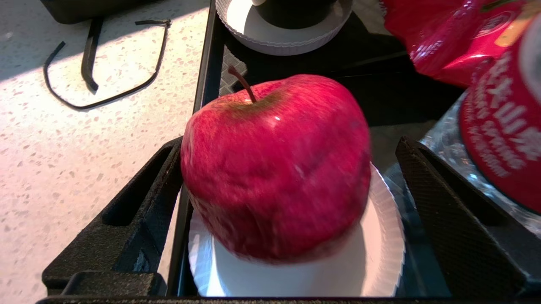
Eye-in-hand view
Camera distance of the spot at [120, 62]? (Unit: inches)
approximately 8.6 inches
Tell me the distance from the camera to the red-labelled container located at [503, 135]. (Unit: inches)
approximately 3.1 inches
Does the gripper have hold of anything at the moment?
It doesn't appear to be gripping anything, though a red apple sits between its fingers.
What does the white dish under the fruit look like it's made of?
It looks like it is made of paper.
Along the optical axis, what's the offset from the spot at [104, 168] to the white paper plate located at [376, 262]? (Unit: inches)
approximately -1.8 inches
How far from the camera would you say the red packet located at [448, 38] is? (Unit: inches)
approximately 5.8 inches
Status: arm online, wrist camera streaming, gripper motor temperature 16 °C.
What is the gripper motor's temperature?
16 °C
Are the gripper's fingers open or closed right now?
Open
